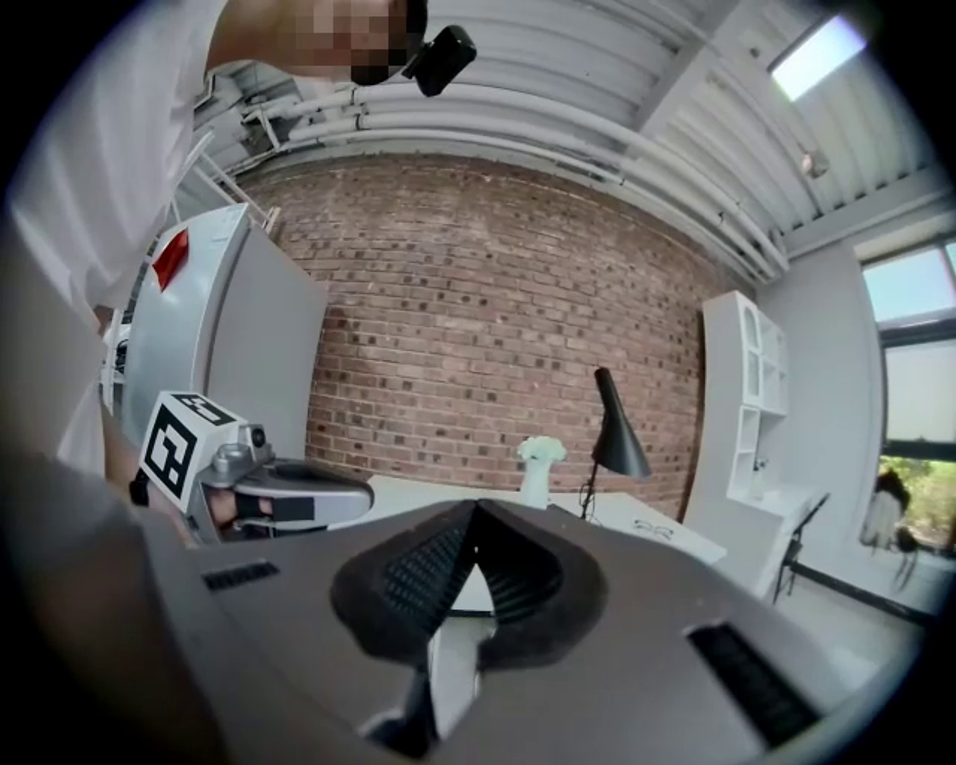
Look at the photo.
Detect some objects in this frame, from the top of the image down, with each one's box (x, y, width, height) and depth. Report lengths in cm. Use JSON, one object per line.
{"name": "black desk lamp", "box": [581, 368, 70, 150], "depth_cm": 46.0}
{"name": "white vase", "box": [520, 459, 33, 51], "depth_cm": 61.7}

